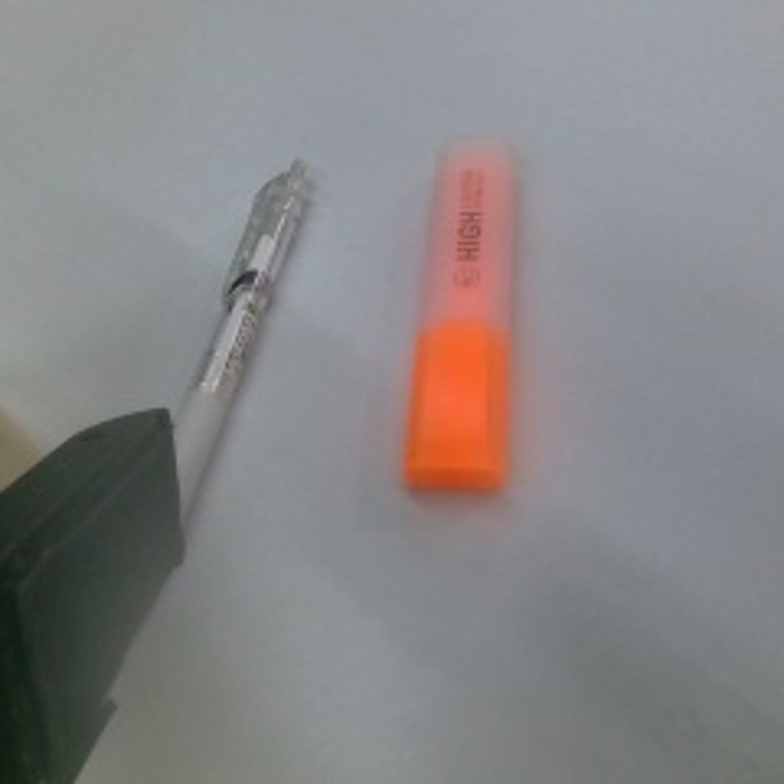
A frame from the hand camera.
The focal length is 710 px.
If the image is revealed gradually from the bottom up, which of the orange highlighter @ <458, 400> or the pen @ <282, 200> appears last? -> The pen.
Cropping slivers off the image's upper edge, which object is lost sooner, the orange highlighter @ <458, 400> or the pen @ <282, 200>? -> The pen.
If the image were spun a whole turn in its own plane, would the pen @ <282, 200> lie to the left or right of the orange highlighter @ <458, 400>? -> Left.
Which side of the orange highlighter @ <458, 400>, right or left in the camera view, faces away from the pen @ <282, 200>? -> Right.
